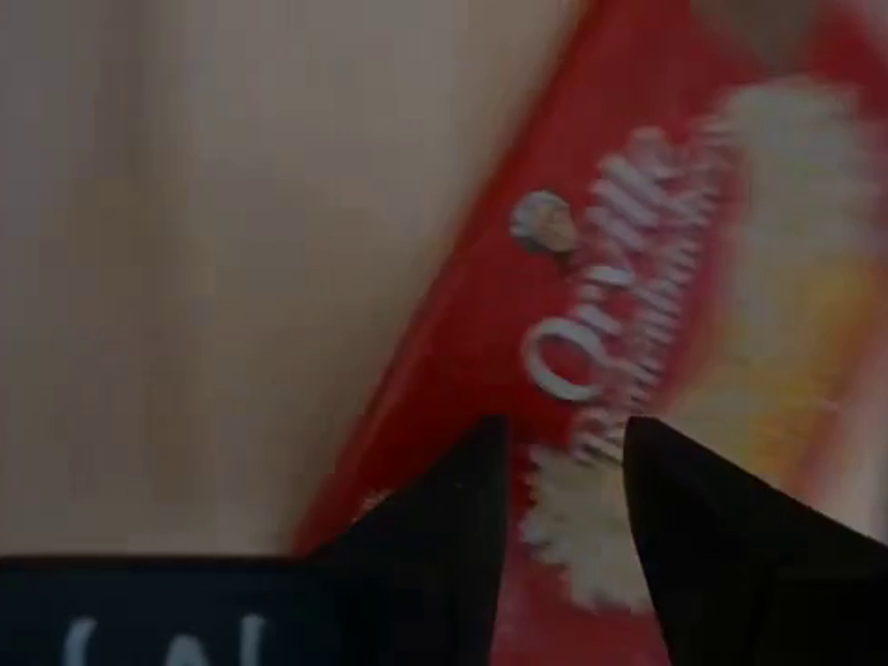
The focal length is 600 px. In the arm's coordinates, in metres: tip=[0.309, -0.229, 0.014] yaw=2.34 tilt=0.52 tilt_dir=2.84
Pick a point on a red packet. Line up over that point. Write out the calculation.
Red packet: pixel (698, 315)
Where the gripper would land: (560, 437)
Error right in the image ≈ 0.032 m
Error up in the image ≈ 0.022 m
Image right, in the arm's axes = (cos(yaw), sin(yaw)) = (cos(2.34), sin(2.34)) = (-0.696, 0.718)
Image up, in the arm's axes = (-sin(yaw), cos(yaw)) = (-0.718, -0.696)
Move = error right × image right + error up × image up = 0.032 × (-0.696, 0.718) + 0.022 × (-0.718, -0.696) = (-0.038, 0.008) m
Goal = tip + move = (0.309, -0.229) + (-0.038, 0.008) = (0.271, -0.221) m
Length of the move = √((-0.038)² + 0.008²) = 0.039 m
Lined up already (within 0.02 m)? 0.039 ≥ 0.02, so no
